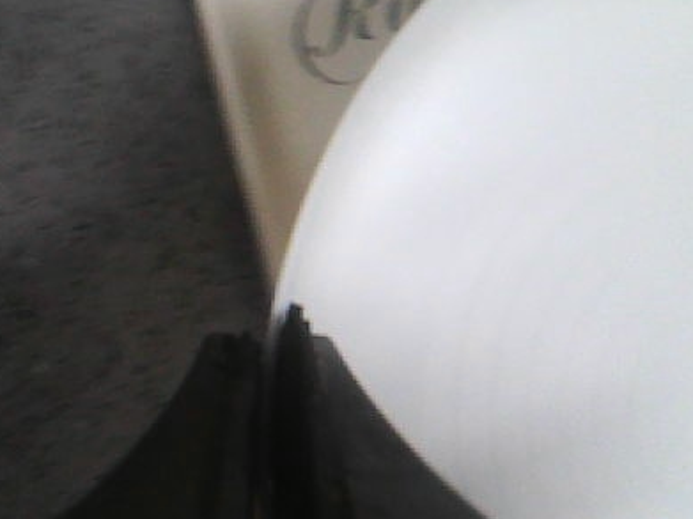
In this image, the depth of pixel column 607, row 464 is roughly 7.4 inches.
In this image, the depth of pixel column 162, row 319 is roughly 8.1 inches.
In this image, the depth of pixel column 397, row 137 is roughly 6.5 inches.
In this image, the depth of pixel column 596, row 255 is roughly 7.2 inches.
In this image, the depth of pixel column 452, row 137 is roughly 6.6 inches.
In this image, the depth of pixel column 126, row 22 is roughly 8.4 inches.
